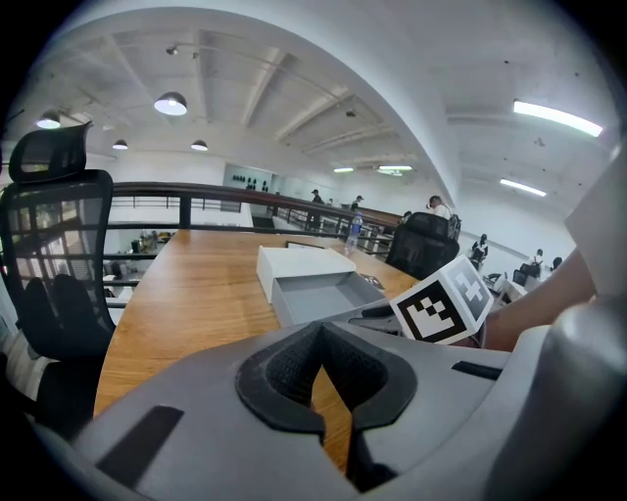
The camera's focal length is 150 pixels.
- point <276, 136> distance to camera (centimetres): 481.3
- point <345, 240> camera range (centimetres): 136.8
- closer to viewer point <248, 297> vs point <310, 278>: point <248, 297>
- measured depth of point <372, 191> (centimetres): 543.1
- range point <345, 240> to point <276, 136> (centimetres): 579.2
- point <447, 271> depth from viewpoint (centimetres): 10.8
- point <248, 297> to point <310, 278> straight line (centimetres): 14.6
